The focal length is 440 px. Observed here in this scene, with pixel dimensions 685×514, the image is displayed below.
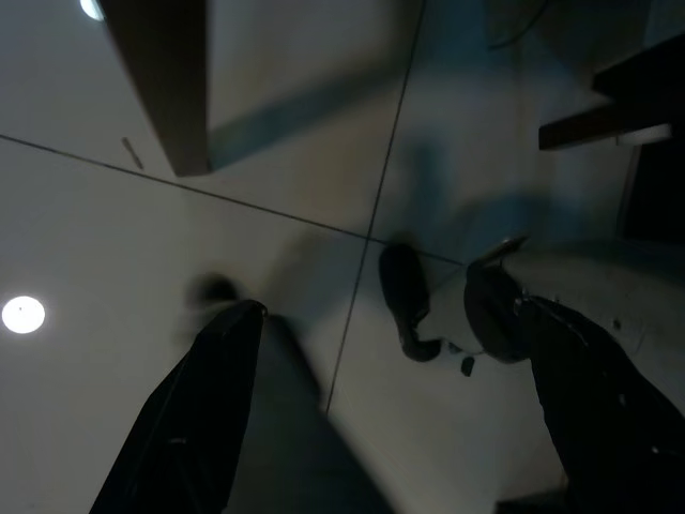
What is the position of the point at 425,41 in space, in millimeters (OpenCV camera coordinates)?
(121, -331, 667)

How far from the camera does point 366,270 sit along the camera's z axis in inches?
26.70

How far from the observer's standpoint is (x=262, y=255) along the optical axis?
2.090 feet

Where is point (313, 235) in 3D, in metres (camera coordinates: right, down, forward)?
(-0.050, -0.031, 0.650)

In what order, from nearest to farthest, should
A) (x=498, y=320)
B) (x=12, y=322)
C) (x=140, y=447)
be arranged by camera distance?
(x=140, y=447) < (x=498, y=320) < (x=12, y=322)

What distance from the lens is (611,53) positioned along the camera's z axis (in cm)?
79.5

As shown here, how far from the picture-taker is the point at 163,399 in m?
0.075

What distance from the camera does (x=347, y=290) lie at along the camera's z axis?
0.671 m

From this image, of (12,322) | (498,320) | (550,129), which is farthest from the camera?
(550,129)

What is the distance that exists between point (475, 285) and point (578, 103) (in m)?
0.599

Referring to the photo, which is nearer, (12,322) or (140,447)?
(140,447)

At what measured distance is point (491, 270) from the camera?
36.5cm

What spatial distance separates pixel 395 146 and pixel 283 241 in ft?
0.740

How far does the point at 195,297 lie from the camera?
0.609 metres

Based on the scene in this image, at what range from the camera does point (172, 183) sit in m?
0.598

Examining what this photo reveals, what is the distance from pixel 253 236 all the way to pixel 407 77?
33.5 cm

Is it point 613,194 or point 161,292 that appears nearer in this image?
point 161,292

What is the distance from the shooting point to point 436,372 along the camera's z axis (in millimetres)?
721

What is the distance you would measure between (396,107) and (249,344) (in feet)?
2.048

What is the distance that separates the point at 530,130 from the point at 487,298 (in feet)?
1.684

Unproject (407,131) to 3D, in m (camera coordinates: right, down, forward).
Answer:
(0.094, -0.194, 0.674)

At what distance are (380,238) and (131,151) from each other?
1.224 ft
